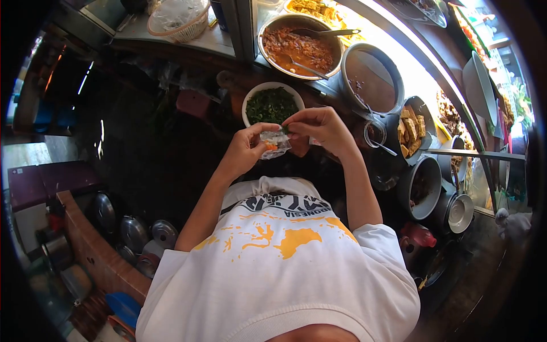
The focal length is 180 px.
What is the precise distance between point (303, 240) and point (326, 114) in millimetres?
203

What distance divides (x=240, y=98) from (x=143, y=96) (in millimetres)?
1419

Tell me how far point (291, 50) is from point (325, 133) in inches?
12.26

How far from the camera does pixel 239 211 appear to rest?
27.2cm

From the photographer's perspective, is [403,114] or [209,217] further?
[403,114]

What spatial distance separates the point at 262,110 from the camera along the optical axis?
1.392 ft

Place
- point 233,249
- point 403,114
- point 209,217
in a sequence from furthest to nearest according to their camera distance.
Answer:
point 403,114, point 209,217, point 233,249

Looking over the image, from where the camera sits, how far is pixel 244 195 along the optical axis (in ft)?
1.347

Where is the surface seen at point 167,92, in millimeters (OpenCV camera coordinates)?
(-853, -609, 1161)

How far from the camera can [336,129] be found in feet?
0.898

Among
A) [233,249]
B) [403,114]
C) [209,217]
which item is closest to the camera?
[233,249]

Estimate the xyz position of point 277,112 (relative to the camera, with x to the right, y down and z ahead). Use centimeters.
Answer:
(1.4, -14.1, 44.2)

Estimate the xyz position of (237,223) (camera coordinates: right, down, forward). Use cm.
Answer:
(-4.8, 8.0, 23.2)

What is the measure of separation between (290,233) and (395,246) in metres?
0.229

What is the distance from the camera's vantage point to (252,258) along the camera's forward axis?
18.0 cm

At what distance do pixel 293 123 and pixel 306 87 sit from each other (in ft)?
0.812

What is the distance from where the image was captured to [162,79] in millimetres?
843

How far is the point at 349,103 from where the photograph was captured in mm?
472

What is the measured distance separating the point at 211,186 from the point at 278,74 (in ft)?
1.285

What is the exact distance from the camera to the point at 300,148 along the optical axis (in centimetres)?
48.8

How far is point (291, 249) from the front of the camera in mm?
197

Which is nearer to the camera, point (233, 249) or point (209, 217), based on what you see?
point (233, 249)
